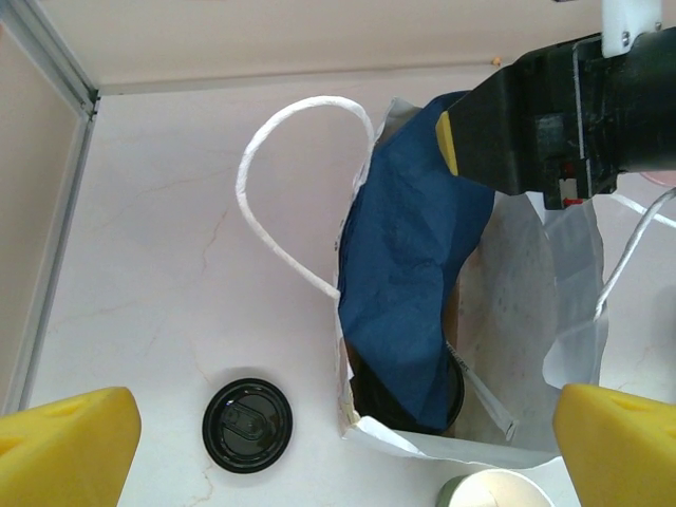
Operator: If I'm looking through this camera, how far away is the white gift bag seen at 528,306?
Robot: about 0.30 m
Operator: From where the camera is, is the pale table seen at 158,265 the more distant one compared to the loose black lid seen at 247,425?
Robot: yes
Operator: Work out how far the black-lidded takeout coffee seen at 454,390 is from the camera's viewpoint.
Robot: about 0.33 m
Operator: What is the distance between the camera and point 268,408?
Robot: about 0.43 m
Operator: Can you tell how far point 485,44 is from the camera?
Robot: about 0.65 m
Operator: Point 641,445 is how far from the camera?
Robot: about 0.07 m
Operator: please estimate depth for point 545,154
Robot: about 0.17 m
